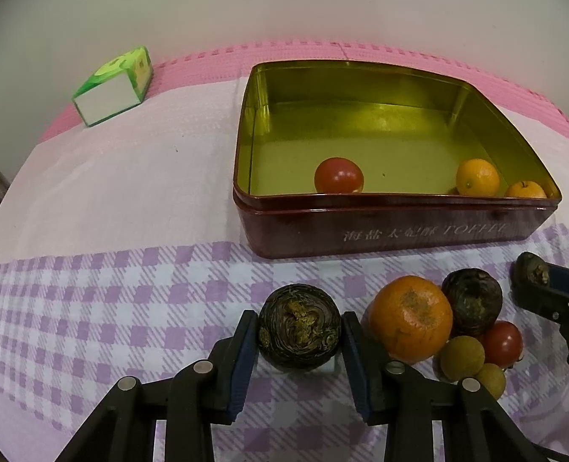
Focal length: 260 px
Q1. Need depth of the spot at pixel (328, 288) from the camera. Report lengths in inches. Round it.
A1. 5 inches

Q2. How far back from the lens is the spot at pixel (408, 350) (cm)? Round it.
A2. 9 centimetres

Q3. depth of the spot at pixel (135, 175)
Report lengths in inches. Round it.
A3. 8 inches

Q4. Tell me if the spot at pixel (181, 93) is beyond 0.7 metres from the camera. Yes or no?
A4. no

